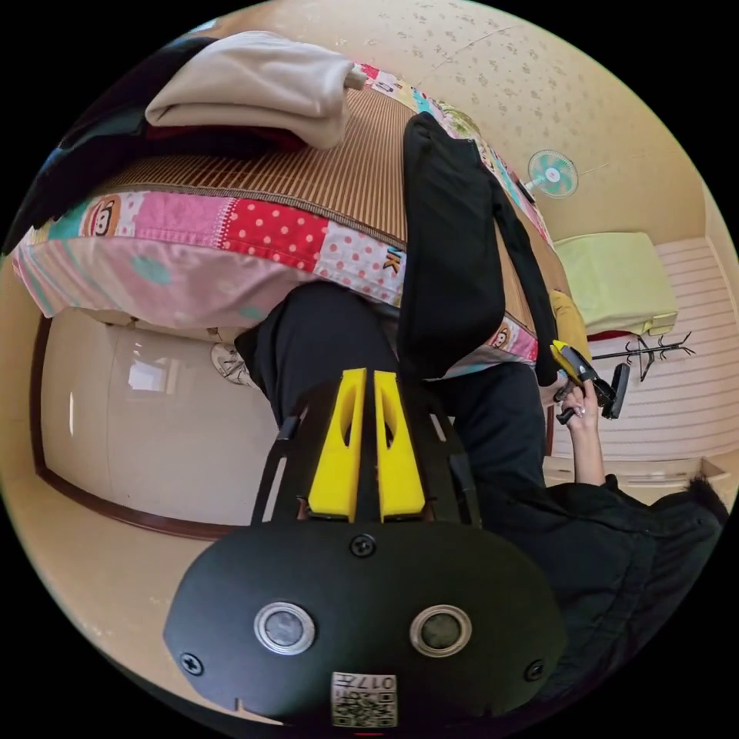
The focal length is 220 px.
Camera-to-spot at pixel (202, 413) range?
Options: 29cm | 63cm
63cm
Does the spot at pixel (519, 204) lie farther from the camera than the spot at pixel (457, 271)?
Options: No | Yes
Yes
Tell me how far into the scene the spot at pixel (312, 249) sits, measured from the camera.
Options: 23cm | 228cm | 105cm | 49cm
23cm
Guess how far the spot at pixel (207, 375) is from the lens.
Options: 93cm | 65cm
65cm
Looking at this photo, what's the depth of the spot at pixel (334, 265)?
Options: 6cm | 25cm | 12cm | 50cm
25cm
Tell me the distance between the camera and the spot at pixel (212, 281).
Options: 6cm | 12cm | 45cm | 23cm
23cm
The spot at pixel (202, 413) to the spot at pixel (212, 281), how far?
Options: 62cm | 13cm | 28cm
62cm
